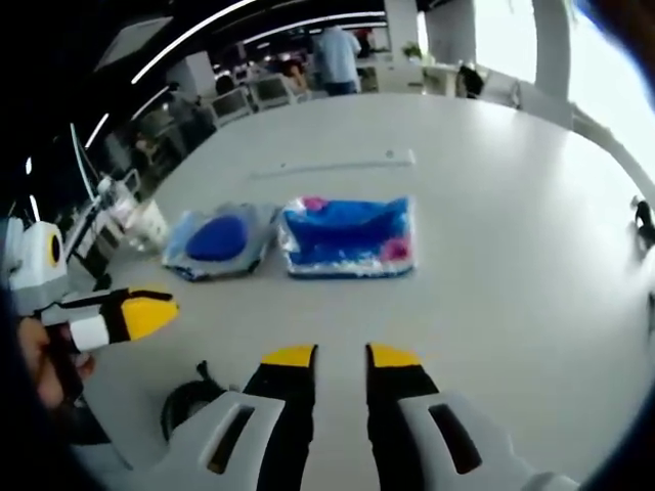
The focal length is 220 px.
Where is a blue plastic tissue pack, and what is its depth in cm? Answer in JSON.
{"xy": [331, 239], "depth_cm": 22.7}
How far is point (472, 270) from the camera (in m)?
0.192
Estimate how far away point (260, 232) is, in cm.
26.2
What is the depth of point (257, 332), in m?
0.190
